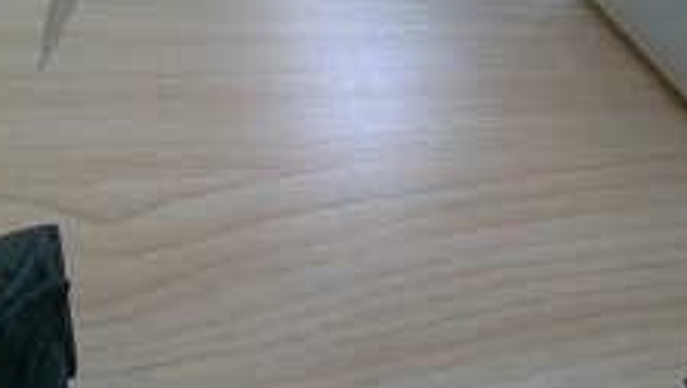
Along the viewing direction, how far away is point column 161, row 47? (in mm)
211 mm
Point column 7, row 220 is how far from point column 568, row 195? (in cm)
14.0 cm
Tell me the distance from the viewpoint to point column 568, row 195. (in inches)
7.1 in
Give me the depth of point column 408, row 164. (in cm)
18.2 cm
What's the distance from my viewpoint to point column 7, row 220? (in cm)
15.3 cm
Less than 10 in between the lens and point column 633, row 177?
Yes
